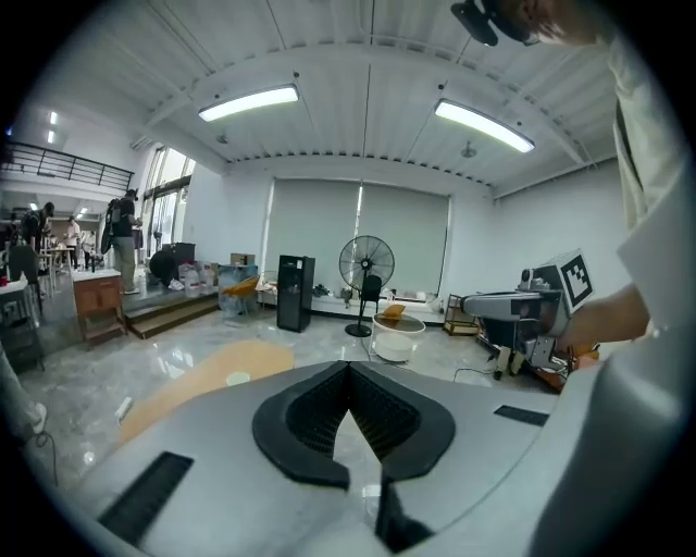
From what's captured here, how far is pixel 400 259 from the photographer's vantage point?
3057 millimetres

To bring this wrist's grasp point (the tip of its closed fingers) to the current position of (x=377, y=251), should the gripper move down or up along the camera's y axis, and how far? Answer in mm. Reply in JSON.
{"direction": "up", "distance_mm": 411}

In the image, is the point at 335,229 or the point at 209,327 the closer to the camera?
the point at 209,327

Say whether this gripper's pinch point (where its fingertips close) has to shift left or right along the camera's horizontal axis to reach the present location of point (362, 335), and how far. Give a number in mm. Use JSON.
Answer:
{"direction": "right", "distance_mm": 227}

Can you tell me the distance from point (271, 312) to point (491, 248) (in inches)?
178.59

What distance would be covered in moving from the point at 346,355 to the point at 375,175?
2987 millimetres

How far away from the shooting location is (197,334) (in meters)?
1.693

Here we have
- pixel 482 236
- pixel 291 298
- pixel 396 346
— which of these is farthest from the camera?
pixel 482 236

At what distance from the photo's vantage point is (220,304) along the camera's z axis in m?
2.641

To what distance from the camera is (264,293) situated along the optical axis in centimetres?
315.2

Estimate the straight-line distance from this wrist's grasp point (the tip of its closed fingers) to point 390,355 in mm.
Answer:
1844

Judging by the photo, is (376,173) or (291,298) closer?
(291,298)

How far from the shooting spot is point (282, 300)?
7.490ft

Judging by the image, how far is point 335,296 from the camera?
305.2cm

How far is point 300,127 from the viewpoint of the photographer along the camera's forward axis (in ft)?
6.238

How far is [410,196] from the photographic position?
2.925 m

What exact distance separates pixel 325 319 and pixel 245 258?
2010 mm

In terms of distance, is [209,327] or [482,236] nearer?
[209,327]

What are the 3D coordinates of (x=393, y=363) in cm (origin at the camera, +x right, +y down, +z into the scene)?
(52.2, 99.7, 169.9)

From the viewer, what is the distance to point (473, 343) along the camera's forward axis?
2.165 metres

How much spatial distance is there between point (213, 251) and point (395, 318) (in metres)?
3.989

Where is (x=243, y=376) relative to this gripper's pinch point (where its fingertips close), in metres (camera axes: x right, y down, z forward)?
(-0.497, 0.424, 0.520)

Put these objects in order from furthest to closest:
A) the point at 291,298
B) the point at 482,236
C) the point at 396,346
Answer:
the point at 482,236 → the point at 291,298 → the point at 396,346

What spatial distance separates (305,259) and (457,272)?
107.03 inches

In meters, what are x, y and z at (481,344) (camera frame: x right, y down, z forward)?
(2.164, 1.105, 2.110)

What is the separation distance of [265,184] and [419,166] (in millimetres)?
3038

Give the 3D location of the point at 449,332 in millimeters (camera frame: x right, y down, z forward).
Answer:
(1810, 996, 2549)
